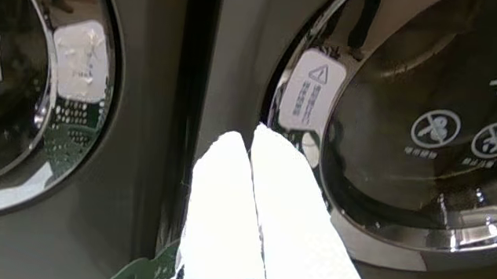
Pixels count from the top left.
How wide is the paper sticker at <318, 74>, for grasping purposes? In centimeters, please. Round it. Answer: approx. 5 centimeters
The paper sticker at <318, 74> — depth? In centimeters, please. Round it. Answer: approx. 51 centimeters
